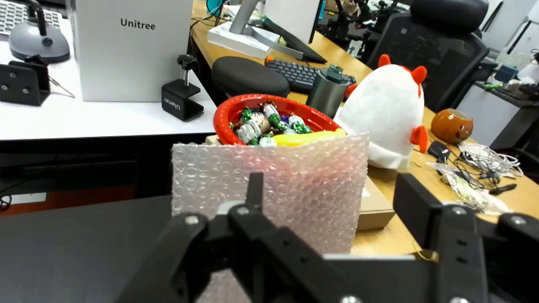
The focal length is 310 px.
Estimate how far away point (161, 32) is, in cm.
73.8
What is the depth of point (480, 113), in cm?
267.8
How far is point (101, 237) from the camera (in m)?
0.38
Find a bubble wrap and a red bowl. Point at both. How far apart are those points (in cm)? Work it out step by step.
Bubble wrap: at (311, 189), depth ≈ 29.4 cm
Red bowl: at (222, 121), depth ≈ 32.0 cm
Offset across the image ≈ 11.1 cm
Depth offset = 32.0 - 29.4 = 2.6 cm
Total distance = √(offset across the image² + depth offset²) = √(11.1² + 2.6²) = 11.4 cm
